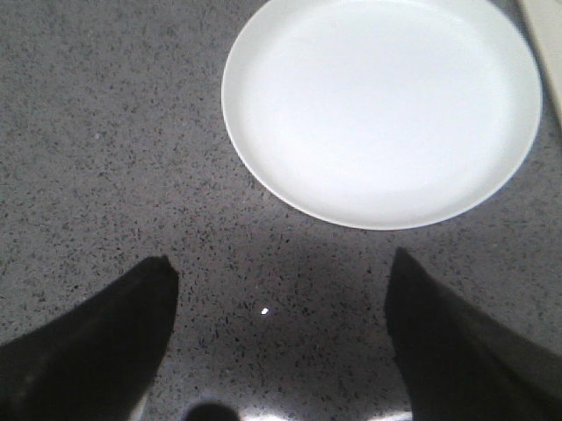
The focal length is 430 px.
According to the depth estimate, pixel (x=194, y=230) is 25.5 cm from the camera.
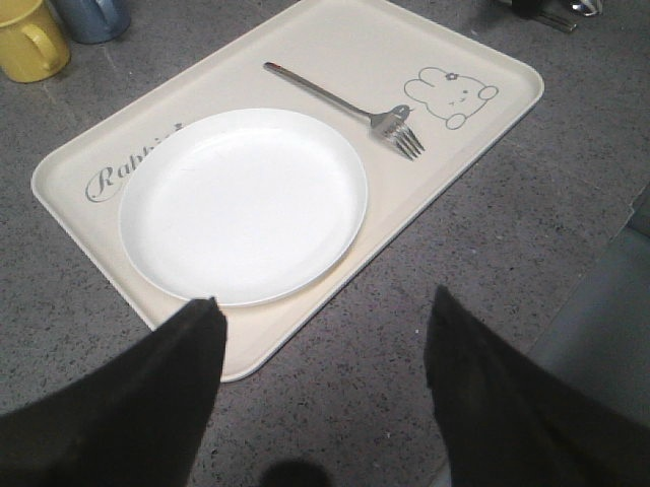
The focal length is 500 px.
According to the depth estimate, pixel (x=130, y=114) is 45.1 cm from the camera.
